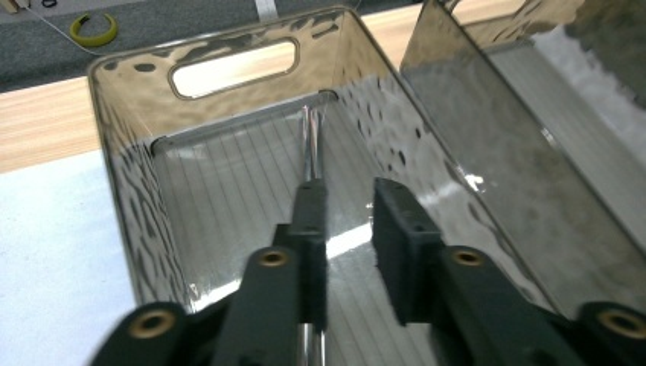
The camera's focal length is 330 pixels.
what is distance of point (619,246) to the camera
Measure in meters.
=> 0.157
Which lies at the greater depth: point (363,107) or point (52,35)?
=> point (52,35)
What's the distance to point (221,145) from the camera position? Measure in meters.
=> 0.243
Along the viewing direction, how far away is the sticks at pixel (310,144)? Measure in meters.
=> 0.248
